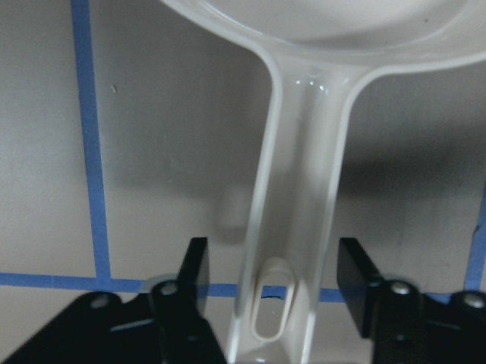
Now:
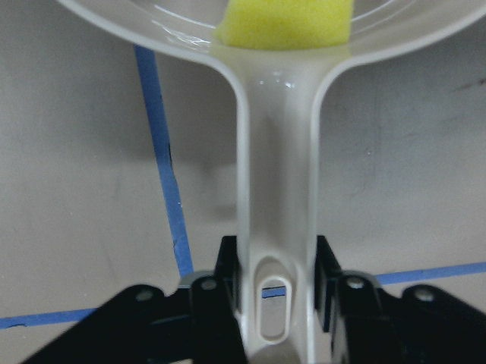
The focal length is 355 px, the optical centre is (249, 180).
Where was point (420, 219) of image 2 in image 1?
out of view
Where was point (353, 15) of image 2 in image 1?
out of view
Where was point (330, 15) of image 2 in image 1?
out of view
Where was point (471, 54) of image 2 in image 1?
out of view
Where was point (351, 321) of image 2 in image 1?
on the gripper
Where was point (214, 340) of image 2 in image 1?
on the gripper
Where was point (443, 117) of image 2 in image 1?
out of view
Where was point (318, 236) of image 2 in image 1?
on the gripper
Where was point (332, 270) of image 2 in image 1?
on the gripper
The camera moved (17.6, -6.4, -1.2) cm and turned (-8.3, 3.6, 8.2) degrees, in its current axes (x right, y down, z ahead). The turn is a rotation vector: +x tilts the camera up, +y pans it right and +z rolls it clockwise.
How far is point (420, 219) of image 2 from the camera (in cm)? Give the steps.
Same point in image 1: out of view, so can't triangulate
Estimated depth ≈ 24.7 cm
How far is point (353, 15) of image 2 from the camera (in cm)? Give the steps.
Same point in image 1: out of view, so can't triangulate
Estimated depth ≈ 18.1 cm
